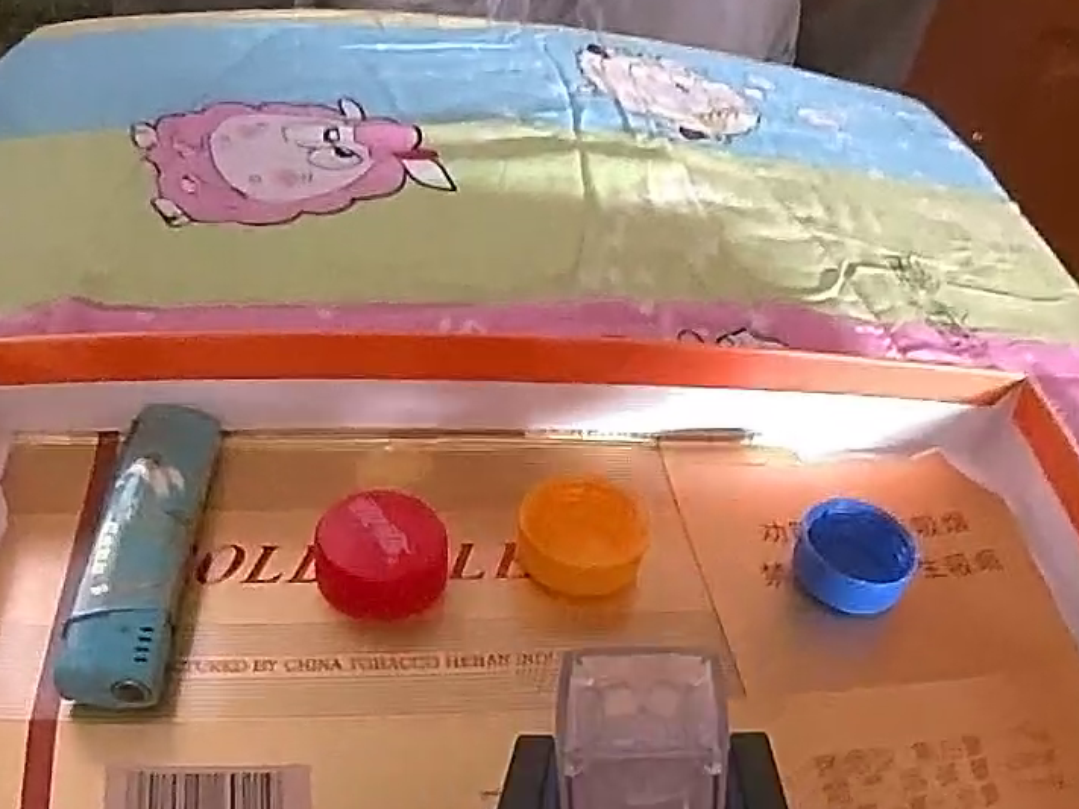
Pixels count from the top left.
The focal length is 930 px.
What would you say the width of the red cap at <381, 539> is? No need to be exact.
1 inch

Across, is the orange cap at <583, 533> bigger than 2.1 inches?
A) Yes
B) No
B

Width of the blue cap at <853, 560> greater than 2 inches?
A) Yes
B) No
B

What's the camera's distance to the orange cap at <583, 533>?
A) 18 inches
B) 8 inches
B

